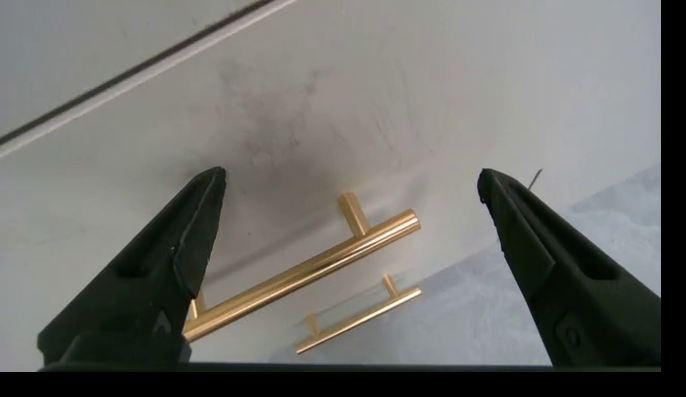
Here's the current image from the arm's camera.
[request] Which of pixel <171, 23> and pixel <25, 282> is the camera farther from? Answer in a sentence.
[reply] Comparing pixel <171, 23> with pixel <25, 282>, the object at greater depth is pixel <25, 282>.
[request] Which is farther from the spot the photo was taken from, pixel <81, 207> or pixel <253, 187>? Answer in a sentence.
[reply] Out of pixel <81, 207> and pixel <253, 187>, the one further from the camera is pixel <253, 187>.
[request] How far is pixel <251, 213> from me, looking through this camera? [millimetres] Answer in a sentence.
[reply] The depth of pixel <251, 213> is 160 millimeters.
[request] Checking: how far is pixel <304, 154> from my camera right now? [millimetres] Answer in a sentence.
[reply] By my estimate, pixel <304, 154> is 144 millimeters from the camera.
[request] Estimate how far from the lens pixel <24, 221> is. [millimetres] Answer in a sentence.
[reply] Seen from the camera, pixel <24, 221> lies at a depth of 116 millimeters.
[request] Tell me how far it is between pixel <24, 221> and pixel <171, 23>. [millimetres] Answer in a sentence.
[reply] Between pixel <24, 221> and pixel <171, 23>, the distance is 88 millimeters.
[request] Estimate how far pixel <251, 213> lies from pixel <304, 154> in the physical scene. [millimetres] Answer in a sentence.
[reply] The straight-line distance between pixel <304, 154> and pixel <251, 213> is 40 millimeters.
